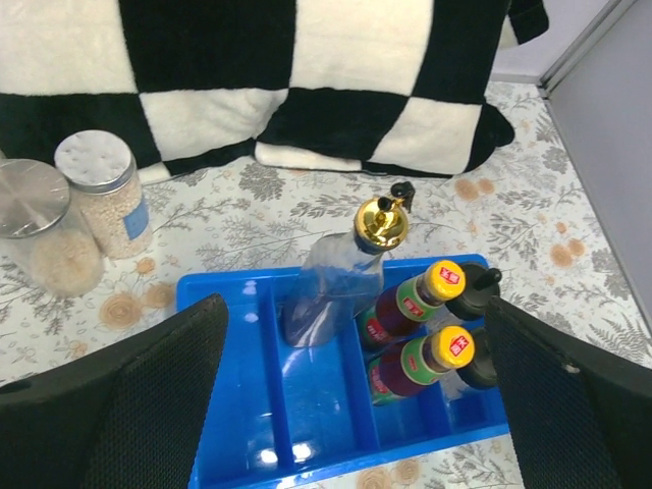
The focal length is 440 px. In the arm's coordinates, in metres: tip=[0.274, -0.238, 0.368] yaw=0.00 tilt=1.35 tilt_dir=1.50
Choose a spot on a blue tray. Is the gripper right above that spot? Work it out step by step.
Blue tray: at (276, 412)
Going straight down, the gripper lands at: (254, 412)
Error right in the image ≈ 0.020 m
Error up in the image ≈ 0.000 m
Image right, in the arm's axes = (cos(yaw), sin(yaw)) = (cos(0.00), sin(0.00)) = (1.000, 0.000)
Image up, in the arm's axes = (-sin(yaw), cos(yaw)) = (0.000, 1.000)
Move = error right × image right + error up × image up = 0.020 × (1.000, 0.000) + 0.000 × (0.000, 1.000) = (0.020, 0.000) m
Goal = tip + move = (0.274, -0.238) + (0.020, 0.000) = (0.294, -0.238) m
Length of the move = √(0.020² + 0.000²) = 0.02000 m
Lined up (within 0.02 m)? 0.02000 ≥ 0.02, so no
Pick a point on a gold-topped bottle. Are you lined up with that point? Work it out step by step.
Gold-topped bottle: at (338, 282)
Going straight down, the gripper lands at: (254, 412)
Error right in the image ≈ 0.036 m
Error up in the image ≈ 0.077 m
Image right, in the arm's axes = (cos(yaw), sin(yaw)) = (cos(0.00), sin(0.00)) = (1.000, 0.000)
Image up, in the arm's axes = (-sin(yaw), cos(yaw)) = (0.000, 1.000)
Move = error right × image right + error up × image up = 0.036 × (1.000, 0.000) + 0.077 × (0.000, 1.000) = (0.036, 0.077) m
Goal = tip + move = (0.274, -0.238) + (0.036, 0.077) = (0.310, -0.161) m
Length of the move = √(0.036² + 0.077²) = 0.085 m
Lined up (within 0.02 m)? 0.085 ≥ 0.02, so no
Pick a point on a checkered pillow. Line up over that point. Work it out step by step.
Checkered pillow: at (309, 84)
Going straight down, the gripper lands at: (254, 412)
Error right in the image ≈ 0.006 m
Error up in the image ≈ 0.317 m
Image right, in the arm's axes = (cos(yaw), sin(yaw)) = (cos(0.00), sin(0.00)) = (1.000, 0.000)
Image up, in the arm's axes = (-sin(yaw), cos(yaw)) = (0.000, 1.000)
Move = error right × image right + error up × image up = 0.006 × (1.000, 0.000) + 0.317 × (0.000, 1.000) = (0.006, 0.317) m
Goal = tip + move = (0.274, -0.238) + (0.006, 0.317) = (0.280, 0.079) m
Length of the move = √(0.006² + 0.317²) = 0.317 m
Lined up before moving (within 0.02 m)? 0.317 ≥ 0.02, so no
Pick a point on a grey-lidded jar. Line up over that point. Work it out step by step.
Grey-lidded jar: at (96, 163)
Going straight down, the gripper lands at: (254, 412)
Error right in the image ≈ -0.164 m
Error up in the image ≈ 0.175 m
Image right, in the arm's axes = (cos(yaw), sin(yaw)) = (cos(0.00), sin(0.00)) = (1.000, 0.000)
Image up, in the arm's axes = (-sin(yaw), cos(yaw)) = (0.000, 1.000)
Move = error right × image right + error up × image up = -0.164 × (1.000, 0.000) + 0.175 × (0.000, 1.000) = (-0.164, 0.175) m
Goal = tip + move = (0.274, -0.238) + (-0.164, 0.175) = (0.110, -0.063) m
Length of the move = √((-0.164)² + 0.175²) = 0.240 m
Lined up before moving (within 0.02 m)? 0.240 ≥ 0.02, so no
